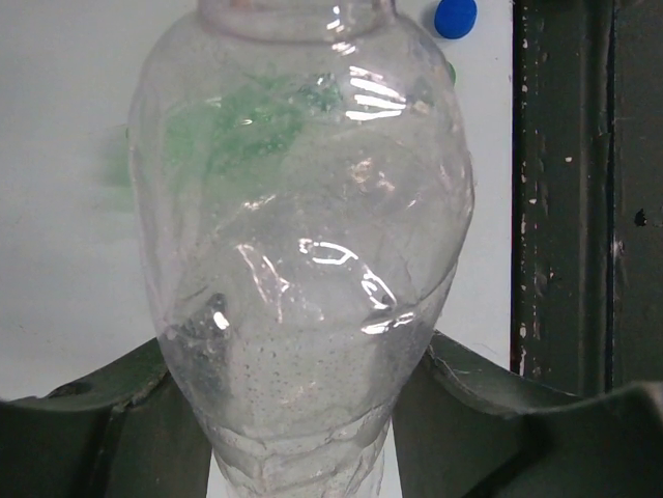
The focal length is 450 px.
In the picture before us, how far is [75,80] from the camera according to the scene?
38.8 cm

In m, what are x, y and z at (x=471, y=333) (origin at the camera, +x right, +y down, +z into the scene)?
(0.104, 0.063, 0.336)

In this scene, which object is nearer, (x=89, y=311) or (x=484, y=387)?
(x=484, y=387)

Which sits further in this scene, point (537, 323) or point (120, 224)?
point (120, 224)

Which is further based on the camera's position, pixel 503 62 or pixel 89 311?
pixel 89 311

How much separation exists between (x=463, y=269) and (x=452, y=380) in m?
0.27

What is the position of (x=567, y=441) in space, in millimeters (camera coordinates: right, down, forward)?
(24, 20, 46)

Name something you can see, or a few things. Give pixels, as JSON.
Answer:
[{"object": "clear bottle", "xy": [303, 239]}]

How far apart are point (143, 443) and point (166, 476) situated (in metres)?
0.01

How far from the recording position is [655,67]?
31.7 cm

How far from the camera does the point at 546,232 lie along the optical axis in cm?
32.8

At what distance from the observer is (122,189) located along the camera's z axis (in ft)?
1.24

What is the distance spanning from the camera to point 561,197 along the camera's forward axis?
12.85 inches

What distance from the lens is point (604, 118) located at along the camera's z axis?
0.32 metres

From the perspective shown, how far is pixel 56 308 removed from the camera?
1.265 ft

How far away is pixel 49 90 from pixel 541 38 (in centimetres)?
41.5

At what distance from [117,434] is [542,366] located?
327 millimetres

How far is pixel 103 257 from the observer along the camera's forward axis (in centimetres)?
38.0
